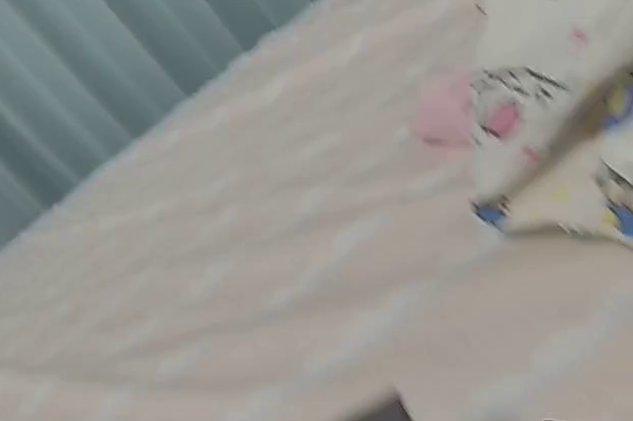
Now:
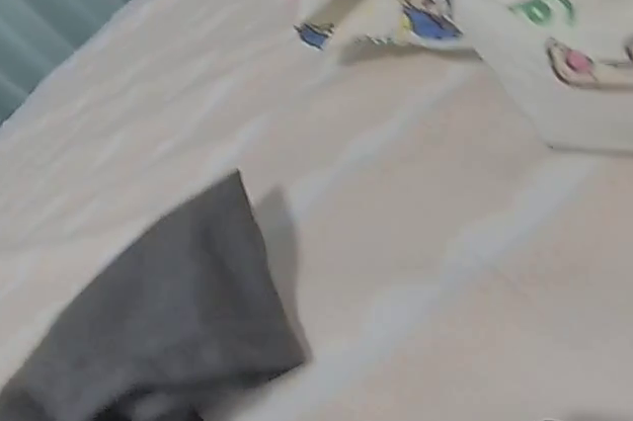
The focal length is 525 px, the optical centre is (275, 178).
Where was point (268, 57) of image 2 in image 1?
[406, 208]
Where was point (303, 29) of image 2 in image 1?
[479, 205]
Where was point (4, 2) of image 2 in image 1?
[62, 81]
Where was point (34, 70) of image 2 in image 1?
[88, 154]
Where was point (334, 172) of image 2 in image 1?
[531, 378]
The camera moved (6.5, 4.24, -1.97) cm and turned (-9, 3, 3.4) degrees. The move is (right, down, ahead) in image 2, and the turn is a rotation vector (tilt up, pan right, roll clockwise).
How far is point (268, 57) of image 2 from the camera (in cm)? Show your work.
In image 1: (406, 208)
Lens distortion: small
With the camera's turn undone = (406, 208) rotated by (9, -3, -3.4) degrees = (377, 119)
Disparity in x = 377 - 268 = 109 px
Pixels from centre = 377 - 275 = 102 px
Depth = (focal length × move right - pixels from centre × move ahead) / disparity = (525 × 6.5 - 102 × (-1.97)) / 109 = (3412.5 - (-200.94)) / 109 = 3613.44 / 109 = 33.2 cm
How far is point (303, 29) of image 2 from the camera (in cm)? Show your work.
In image 1: (479, 205)
Lens distortion: too large to triangulate
Estimated depth ≈ 24.7 cm
